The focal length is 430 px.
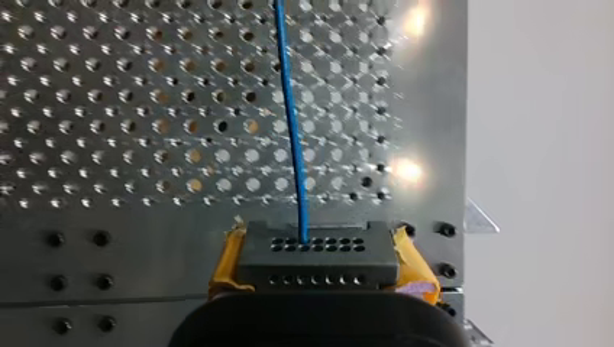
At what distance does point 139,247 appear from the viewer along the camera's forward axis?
0.985 ft

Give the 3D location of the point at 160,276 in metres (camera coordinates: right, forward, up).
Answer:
(-0.103, 0.303, -0.063)

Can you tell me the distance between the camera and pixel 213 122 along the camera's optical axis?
29.6 cm

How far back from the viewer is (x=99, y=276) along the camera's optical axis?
0.984 ft

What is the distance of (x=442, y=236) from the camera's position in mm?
317

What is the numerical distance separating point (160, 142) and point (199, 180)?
36mm

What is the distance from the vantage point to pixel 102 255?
299 mm

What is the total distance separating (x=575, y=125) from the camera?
1.115ft

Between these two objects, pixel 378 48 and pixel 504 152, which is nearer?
pixel 378 48

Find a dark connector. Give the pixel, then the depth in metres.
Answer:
(319, 268), 0.108 metres

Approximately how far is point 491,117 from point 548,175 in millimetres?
67

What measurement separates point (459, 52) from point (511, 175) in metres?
0.106

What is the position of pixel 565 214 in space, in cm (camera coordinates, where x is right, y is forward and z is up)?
(20.5, 35.1, -2.3)

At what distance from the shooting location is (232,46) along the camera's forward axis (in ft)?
0.958

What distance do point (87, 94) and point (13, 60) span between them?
0.166ft

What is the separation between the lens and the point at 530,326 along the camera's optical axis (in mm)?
367

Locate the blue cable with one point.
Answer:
(290,123)

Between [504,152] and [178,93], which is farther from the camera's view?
[504,152]

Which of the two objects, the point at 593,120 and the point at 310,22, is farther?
the point at 593,120
